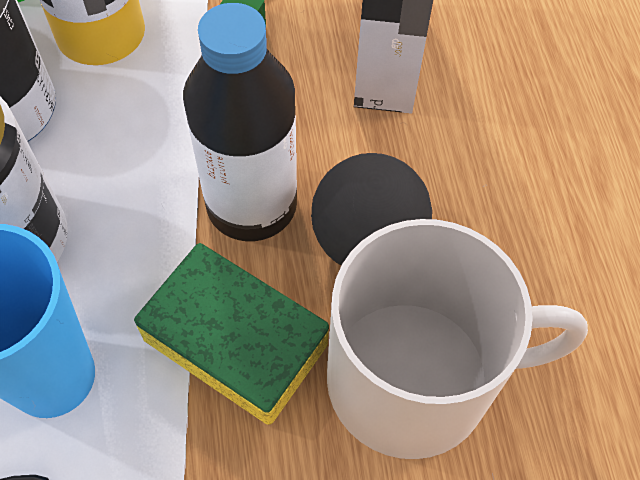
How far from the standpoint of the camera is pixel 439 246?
1.296 feet

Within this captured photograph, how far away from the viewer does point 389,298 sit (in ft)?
1.47

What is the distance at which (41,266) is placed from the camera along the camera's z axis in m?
0.37

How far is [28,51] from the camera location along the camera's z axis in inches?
18.46

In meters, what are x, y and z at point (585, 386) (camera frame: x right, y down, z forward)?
(0.144, 0.079, 0.444)

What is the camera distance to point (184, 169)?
1.648 ft

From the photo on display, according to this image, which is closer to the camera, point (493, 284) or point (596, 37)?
point (493, 284)

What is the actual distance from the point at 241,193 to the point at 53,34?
0.20 metres

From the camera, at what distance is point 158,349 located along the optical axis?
17.37 inches

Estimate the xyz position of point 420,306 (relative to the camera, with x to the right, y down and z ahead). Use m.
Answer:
(0.056, 0.037, 0.459)

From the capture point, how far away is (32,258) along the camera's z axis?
37.2 centimetres

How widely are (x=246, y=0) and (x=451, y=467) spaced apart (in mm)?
319

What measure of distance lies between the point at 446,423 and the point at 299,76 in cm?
26.7

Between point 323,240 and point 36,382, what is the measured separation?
161mm

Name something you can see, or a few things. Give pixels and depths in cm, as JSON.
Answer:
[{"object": "sponge", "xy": [233, 332], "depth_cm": 42.1}, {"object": "bottle", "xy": [242, 125], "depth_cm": 38.6}]

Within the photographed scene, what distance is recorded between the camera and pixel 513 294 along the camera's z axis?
1.227 ft

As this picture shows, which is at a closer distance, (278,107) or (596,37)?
(278,107)

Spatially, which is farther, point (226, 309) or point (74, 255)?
point (74, 255)
